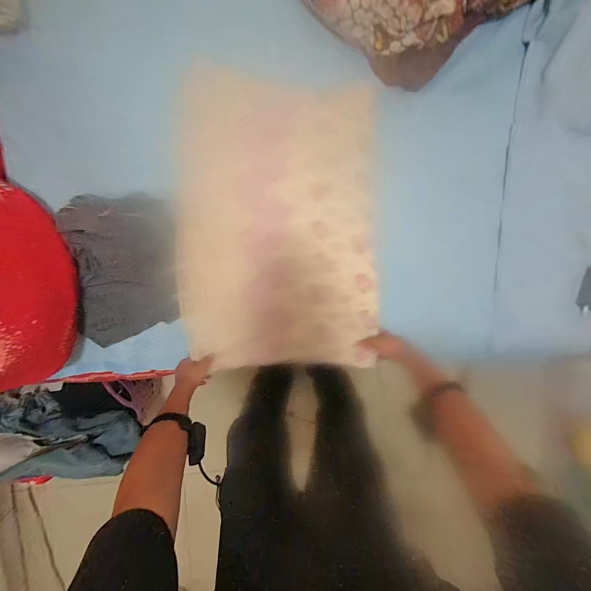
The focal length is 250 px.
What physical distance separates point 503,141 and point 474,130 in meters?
0.09

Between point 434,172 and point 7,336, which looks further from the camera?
point 434,172

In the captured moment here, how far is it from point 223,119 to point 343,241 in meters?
0.41

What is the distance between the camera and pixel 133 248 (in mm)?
643

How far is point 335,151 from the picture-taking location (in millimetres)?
626

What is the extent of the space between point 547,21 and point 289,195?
0.87 m

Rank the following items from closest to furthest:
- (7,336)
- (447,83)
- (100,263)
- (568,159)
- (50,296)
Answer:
(7,336) → (50,296) → (100,263) → (447,83) → (568,159)

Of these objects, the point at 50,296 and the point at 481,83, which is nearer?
the point at 50,296

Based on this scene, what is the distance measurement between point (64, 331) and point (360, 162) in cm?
81.9

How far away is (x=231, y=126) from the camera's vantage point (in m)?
0.60

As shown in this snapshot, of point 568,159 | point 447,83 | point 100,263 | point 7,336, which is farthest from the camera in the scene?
point 568,159

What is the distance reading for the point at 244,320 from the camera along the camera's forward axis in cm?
71.8

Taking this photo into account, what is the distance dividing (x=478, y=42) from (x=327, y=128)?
536 mm

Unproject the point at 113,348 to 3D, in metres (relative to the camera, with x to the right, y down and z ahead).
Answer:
(-0.505, 0.148, 0.704)

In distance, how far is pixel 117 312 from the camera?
2.185 feet

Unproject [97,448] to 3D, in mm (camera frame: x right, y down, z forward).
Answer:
(-608, 470, 781)

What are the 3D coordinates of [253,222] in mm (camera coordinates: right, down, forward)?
(-111, -194, 677)

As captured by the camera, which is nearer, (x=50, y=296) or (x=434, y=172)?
(x=50, y=296)

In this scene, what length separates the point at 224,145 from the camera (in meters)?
0.61

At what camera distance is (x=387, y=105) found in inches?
28.96

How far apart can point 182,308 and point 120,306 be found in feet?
0.55

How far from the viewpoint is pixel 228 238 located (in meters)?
0.67

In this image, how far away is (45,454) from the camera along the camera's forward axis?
0.71 metres
